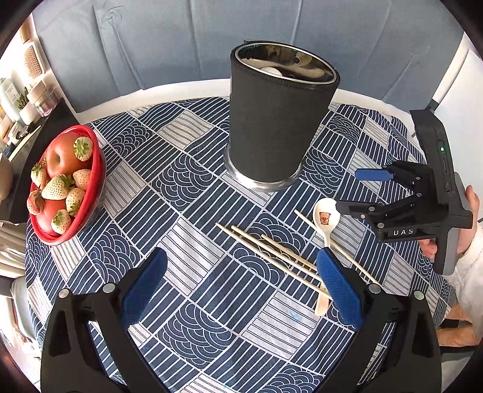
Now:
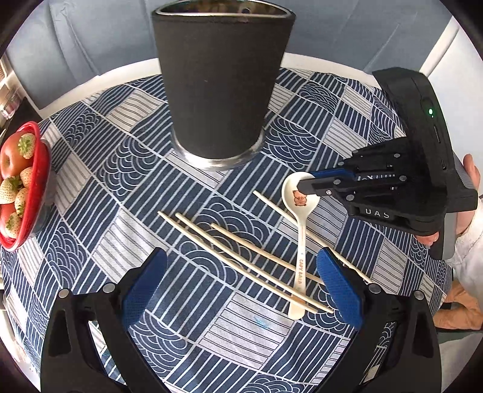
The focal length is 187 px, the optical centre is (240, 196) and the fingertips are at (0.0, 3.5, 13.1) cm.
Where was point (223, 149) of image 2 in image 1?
[273, 176]
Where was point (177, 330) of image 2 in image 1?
[224, 323]
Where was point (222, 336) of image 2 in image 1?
[262, 328]
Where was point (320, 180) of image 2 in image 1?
[353, 203]
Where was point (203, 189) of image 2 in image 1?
[253, 206]
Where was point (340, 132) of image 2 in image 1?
[361, 161]
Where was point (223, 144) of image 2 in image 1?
[274, 172]
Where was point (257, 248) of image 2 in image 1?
[296, 255]
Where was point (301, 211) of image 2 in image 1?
[325, 229]
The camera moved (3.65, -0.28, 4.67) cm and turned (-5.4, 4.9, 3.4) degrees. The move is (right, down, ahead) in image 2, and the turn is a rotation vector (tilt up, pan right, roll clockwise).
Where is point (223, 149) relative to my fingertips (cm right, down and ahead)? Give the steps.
In image 1: (273, 176)
Lens distortion: small
Corrected for the turn = (273, 176) rotated by (5.4, -4.9, -3.4) degrees = (255, 157)
Parallax in x = 255 − 223 = 32 px
Pixels from centre = 255 − 240 = 15 px
Depth = (focal length × move right − pixels from centre × move ahead) ÷ parallax = (187 × 3.65 − 15 × 4.67) ÷ 32 = (682.55 − 70.05) ÷ 32 = 612.5 ÷ 32 = 19.1 cm
Right of the camera ≈ -1.8 cm
Down from the camera ≈ -5.0 cm
Offset = (right, down, depth) − fingertips = (-1.8, -5.0, 19.1) − (0.0, 3.5, 13.1) = (-1.8, -8.5, 6.0) cm
Between the fingers? no
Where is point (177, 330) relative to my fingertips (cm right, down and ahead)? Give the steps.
In image 1: (224, 323)
Lens distortion: too large to triangulate
Depth by eye ≈ 14.0 cm
Right of the camera ≈ -6.2 cm
Down from the camera ≈ 13.1 cm
Offset = (right, down, depth) − fingertips = (-6.2, 13.1, 14.0) − (0.0, 3.5, 13.1) = (-6.2, 9.6, 0.9) cm
Between the fingers? no
